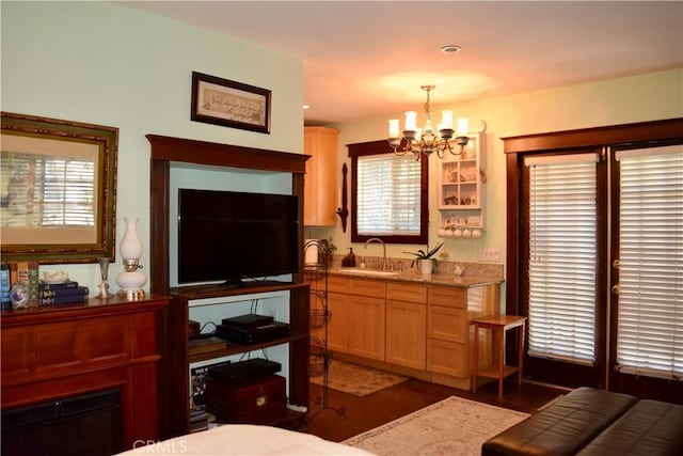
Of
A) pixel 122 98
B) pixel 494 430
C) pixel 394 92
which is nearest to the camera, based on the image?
pixel 122 98

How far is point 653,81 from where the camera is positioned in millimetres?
4359

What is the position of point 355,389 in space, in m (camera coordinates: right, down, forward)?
(0.12, 1.40, 4.71)

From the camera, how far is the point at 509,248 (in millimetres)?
5078

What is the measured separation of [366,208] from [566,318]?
95.7 inches

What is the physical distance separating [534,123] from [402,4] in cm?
243

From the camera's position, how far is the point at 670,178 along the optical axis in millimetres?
4262

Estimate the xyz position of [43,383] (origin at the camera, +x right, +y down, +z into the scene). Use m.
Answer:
(-1.36, 0.71, 2.47)

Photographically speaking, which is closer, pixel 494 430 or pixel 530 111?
pixel 494 430

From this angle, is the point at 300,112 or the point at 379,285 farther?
the point at 379,285

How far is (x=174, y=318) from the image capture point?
3.10m

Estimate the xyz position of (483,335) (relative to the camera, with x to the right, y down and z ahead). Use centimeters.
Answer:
(127, 96, 485)

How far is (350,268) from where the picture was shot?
6.13 m

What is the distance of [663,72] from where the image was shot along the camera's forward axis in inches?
170

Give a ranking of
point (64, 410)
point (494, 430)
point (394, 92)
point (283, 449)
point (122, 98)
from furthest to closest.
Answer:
point (394, 92), point (494, 430), point (122, 98), point (64, 410), point (283, 449)

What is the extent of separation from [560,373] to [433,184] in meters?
2.17

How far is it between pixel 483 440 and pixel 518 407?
2.75 ft

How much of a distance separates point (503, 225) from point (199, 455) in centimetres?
401

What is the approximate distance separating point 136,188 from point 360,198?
343 centimetres

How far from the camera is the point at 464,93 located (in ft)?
16.5

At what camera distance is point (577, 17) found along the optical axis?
3191 mm

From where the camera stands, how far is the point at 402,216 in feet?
19.4

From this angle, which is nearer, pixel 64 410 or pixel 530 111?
pixel 64 410
